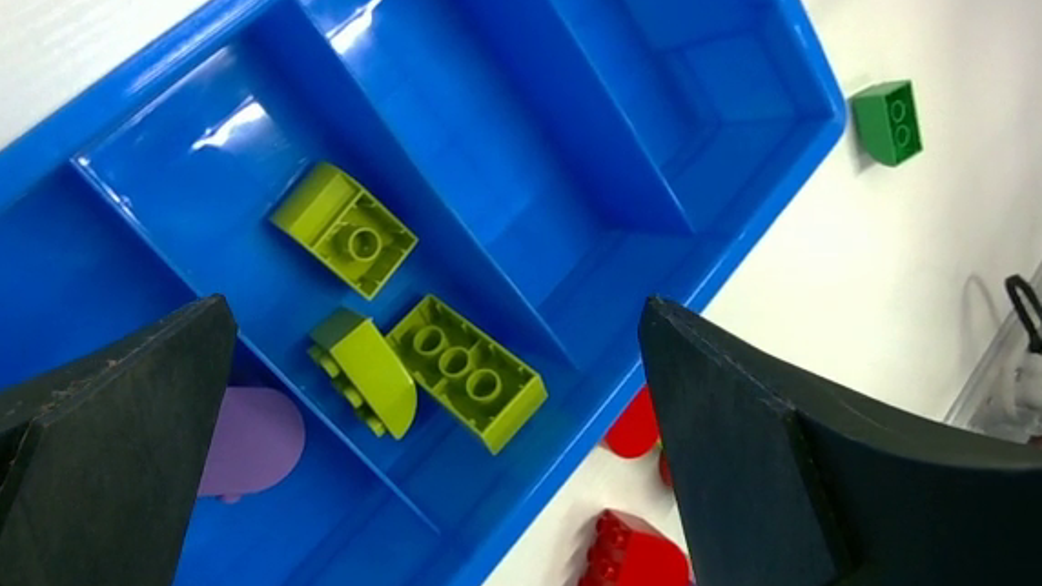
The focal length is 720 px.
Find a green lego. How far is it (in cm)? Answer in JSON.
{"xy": [481, 383], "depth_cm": 27.7}
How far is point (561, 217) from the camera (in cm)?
34.6
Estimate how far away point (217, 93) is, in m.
0.27
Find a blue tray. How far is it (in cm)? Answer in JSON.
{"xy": [545, 40], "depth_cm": 28.8}
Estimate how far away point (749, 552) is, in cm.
9.5
